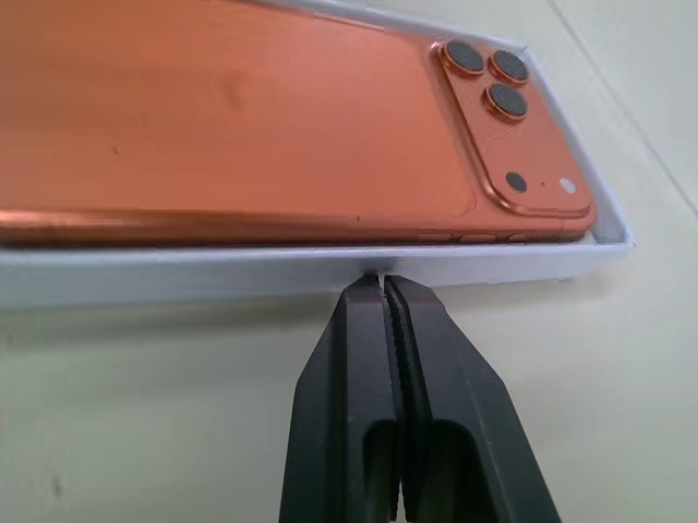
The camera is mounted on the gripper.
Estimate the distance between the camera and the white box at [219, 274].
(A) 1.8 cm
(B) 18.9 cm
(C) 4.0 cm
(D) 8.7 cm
D
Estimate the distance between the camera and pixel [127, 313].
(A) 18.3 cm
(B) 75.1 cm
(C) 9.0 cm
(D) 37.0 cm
C
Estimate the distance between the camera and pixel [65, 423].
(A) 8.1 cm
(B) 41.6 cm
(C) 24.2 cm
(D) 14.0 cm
A
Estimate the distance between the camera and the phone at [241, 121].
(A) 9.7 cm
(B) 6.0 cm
A
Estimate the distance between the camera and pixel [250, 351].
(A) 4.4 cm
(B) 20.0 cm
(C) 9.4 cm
C
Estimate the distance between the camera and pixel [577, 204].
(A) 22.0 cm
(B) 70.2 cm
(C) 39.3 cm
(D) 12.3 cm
D
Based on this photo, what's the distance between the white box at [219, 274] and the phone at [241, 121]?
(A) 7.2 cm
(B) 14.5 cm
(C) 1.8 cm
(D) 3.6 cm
D
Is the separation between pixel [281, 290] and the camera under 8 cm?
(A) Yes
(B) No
B
